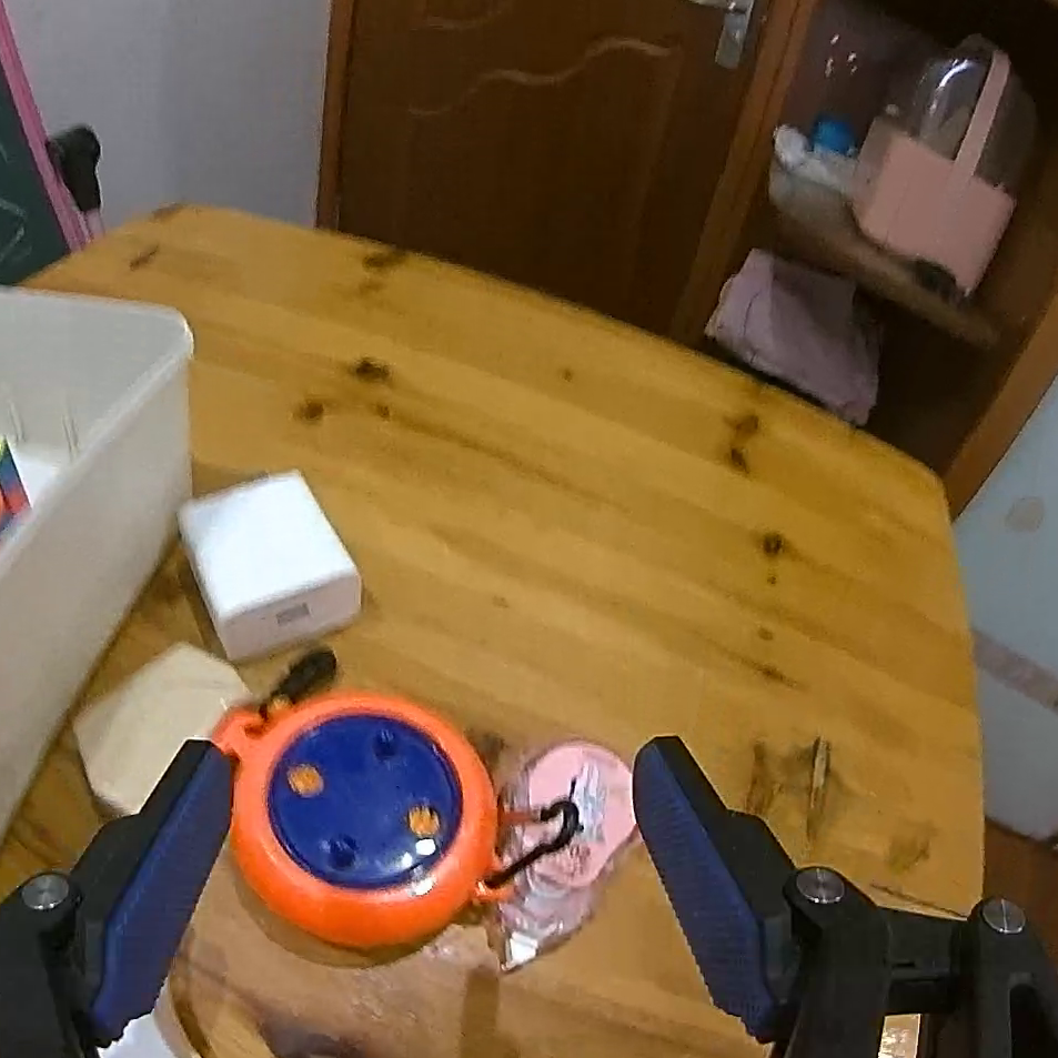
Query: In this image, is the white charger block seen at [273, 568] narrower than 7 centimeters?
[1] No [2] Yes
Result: [2] Yes
